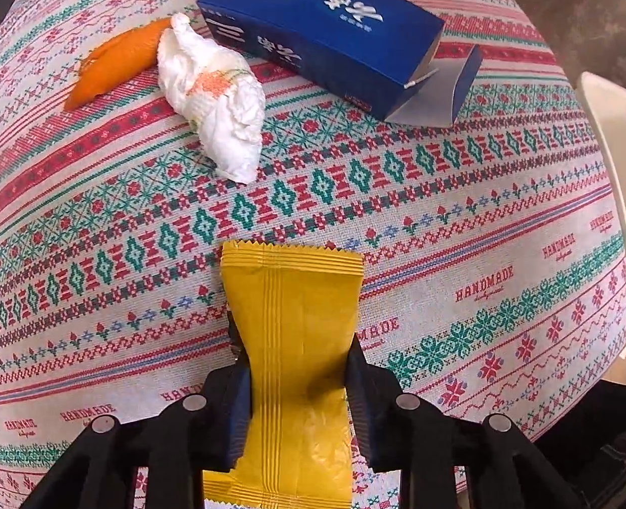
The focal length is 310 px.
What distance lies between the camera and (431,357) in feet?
0.436

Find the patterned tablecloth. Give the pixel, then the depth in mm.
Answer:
(458,238), 144 mm

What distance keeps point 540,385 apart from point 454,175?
0.138m

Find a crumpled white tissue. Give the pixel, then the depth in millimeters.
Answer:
(217,102), 120 millimeters

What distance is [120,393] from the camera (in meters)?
0.117

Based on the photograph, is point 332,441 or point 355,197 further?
point 355,197

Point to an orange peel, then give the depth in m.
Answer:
(122, 62), 0.130 m

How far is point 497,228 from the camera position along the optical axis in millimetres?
148

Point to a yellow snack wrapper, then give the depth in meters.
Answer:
(295, 338), 0.109 meters

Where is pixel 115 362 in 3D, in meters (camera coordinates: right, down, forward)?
(-0.094, 0.051, 0.119)

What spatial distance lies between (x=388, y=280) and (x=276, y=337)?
0.058 m

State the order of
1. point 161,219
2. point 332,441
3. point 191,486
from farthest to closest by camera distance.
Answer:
point 161,219 → point 332,441 → point 191,486

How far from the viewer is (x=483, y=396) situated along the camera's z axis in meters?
0.134

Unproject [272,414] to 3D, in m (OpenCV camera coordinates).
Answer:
(-0.015, 0.059, 0.103)

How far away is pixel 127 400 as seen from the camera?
11.7 cm

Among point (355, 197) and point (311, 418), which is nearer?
point (311, 418)

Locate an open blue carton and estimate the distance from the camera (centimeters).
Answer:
[333, 31], 12.0 centimeters

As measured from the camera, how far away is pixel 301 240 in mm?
135

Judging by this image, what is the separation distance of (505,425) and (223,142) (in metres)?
0.144

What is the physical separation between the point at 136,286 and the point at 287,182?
0.085m

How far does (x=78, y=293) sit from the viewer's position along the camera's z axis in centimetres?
12.1

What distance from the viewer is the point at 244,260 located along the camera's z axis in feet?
0.374
